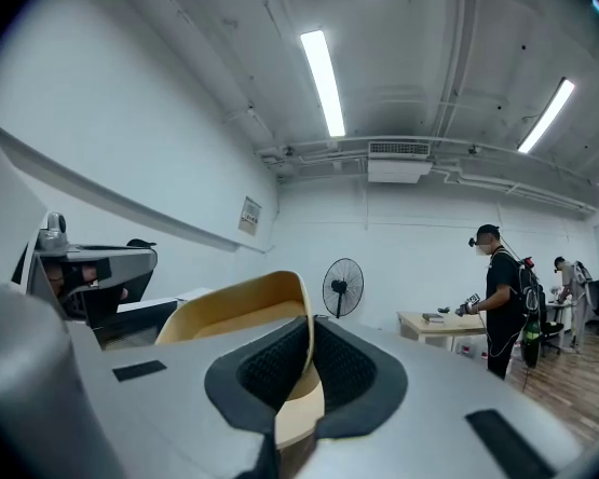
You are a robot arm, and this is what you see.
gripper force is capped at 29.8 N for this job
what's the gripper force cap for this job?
the gripper force is capped at 29.8 N.
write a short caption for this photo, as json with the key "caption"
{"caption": "a gripper holding a yellowish curved object in a white-walled workspace with people working"}
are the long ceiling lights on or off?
switched on
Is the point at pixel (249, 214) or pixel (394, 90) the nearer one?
pixel (394, 90)
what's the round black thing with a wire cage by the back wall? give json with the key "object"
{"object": "fan"}
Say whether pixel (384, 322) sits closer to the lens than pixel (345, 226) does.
yes
